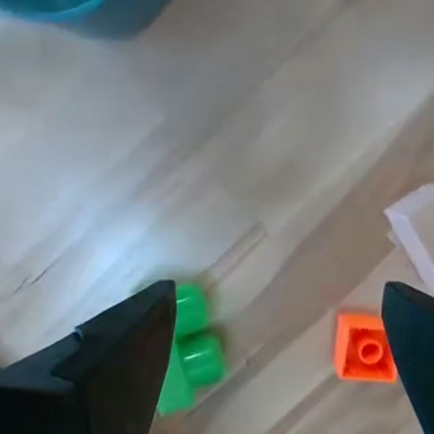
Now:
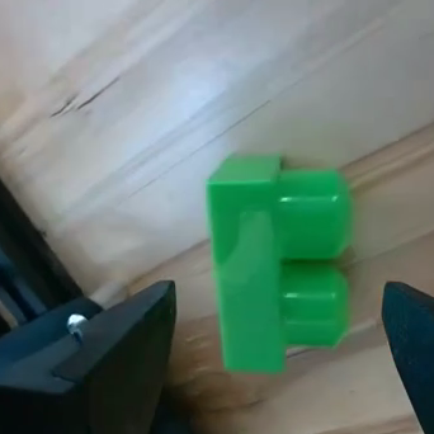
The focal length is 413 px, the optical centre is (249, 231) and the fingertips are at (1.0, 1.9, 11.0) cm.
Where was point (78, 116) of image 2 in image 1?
[32, 287]
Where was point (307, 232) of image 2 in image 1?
[187, 317]
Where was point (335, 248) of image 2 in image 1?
[203, 323]
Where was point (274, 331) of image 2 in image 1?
[182, 382]
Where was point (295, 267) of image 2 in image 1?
[186, 340]
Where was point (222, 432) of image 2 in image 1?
out of view
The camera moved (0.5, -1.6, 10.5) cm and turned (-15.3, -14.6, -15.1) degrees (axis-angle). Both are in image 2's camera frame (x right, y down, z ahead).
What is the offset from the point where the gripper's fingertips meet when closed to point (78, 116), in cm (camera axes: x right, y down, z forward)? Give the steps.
In image 1: (32, 287)
Lens distortion: small
With the camera's turn undone = (32, 287) rotated by (15.3, 14.6, 15.1) degrees = (158, 136)
Shift in x = 158 - 78 = 80 px
Pixels from centre = 158 - 249 = -91 px
Depth = (focal length * move right - pixels from centre * move ahead) / shift = (413 * 0.5 - (-91) * 10.5) / 80 = (206.5 - (-955.5)) / 80 = 1162 / 80 = 14.5 cm
Right of the camera = (x - centre x) * depth / focal length = (78 - 249) * 14.5 / 413 = -6.0 cm
Down from the camera = (y - centre y) * depth / focal length = (116 - 231) * 14.5 / 413 = -4.0 cm
From the fingertips = (right, down, depth) - fingertips = (-6.0, -4.0, 14.5) - (1.0, 1.9, 11.0) = (-7.0, -5.9, 3.5) cm
Would closing now pinch that exact spot? no
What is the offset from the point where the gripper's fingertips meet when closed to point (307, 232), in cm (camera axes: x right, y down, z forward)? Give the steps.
In image 1: (187, 317)
Lens distortion: small, but there's too little parallax to triangulate reliably
Estimated depth ~ 11.7 cm
Right of the camera = (x - centre x) * depth / focal length = (307 - 249) * 11.7 / 413 = 1.6 cm
Down from the camera = (y - centre y) * depth / focal length = (232 - 231) * 11.7 / 413 = 0.0 cm
From the fingertips = (right, down, depth) - fingertips = (1.6, 0.0, 11.7) - (1.0, 1.9, 11.0) = (0.6, -1.9, 0.7) cm
Would closing now pinch that exact spot? maybe
